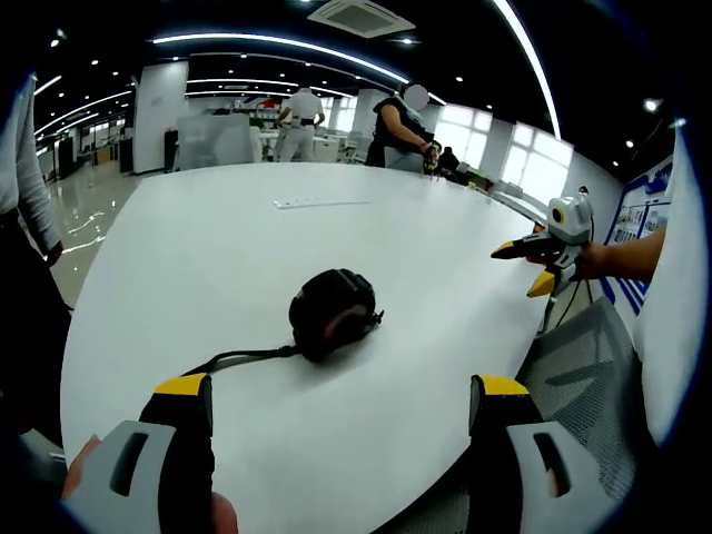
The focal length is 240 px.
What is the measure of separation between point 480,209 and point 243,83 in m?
6.926

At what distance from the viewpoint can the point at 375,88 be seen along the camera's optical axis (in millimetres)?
5285

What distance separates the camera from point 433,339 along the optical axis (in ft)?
0.937

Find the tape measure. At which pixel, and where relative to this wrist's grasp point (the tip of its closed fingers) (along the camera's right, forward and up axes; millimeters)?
[333,313], offset (-19, 83, 22)

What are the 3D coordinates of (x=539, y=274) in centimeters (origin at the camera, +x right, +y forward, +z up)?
(58.9, 56.6, -1.3)

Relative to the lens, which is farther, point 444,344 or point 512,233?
point 512,233

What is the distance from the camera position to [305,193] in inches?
26.92

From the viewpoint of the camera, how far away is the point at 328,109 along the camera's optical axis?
585.6 cm

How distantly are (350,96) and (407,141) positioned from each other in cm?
594.9

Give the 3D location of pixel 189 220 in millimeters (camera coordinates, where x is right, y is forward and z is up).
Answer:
(-356, 425, 109)

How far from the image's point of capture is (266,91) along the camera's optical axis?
4.938 m

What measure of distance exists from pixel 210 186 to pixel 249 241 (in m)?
0.416

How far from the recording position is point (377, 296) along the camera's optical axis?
341mm

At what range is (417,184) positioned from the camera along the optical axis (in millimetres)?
1222

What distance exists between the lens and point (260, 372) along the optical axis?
205 mm

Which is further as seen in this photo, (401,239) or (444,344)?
(401,239)

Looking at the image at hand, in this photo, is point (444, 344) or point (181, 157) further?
point (181, 157)

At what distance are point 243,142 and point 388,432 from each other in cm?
135.2
